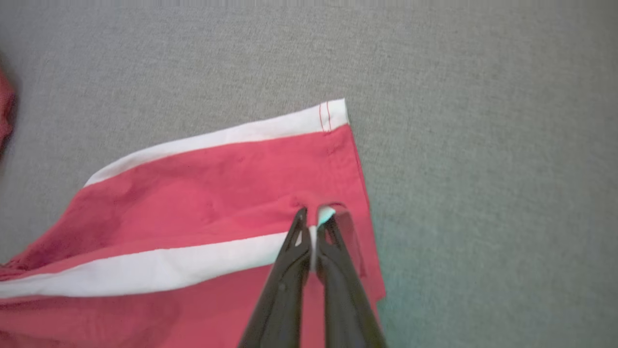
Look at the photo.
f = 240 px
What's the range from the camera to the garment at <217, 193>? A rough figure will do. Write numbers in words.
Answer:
seven inches
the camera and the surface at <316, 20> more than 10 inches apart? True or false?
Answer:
false
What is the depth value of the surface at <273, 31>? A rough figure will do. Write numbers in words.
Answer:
eight inches
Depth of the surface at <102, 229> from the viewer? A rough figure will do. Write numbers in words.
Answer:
seven inches
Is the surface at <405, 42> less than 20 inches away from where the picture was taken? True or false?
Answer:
true
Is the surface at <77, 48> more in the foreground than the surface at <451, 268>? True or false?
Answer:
false
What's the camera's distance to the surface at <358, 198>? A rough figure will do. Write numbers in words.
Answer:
six inches
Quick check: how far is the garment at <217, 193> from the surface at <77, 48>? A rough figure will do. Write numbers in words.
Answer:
eleven inches
